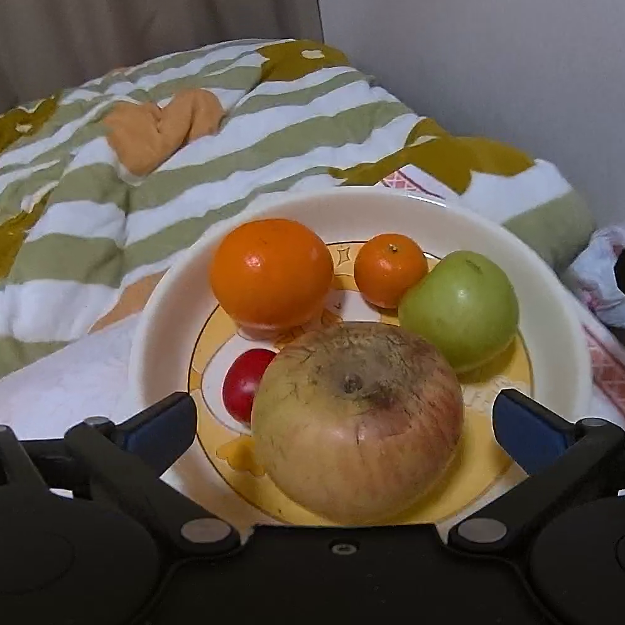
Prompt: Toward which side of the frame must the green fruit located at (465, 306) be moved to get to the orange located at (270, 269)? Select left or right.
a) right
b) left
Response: b)

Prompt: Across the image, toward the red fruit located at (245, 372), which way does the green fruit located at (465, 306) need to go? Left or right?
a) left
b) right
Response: a)

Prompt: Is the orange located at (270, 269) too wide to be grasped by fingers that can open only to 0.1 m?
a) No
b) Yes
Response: a)

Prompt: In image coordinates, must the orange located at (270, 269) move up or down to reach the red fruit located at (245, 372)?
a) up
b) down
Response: b)

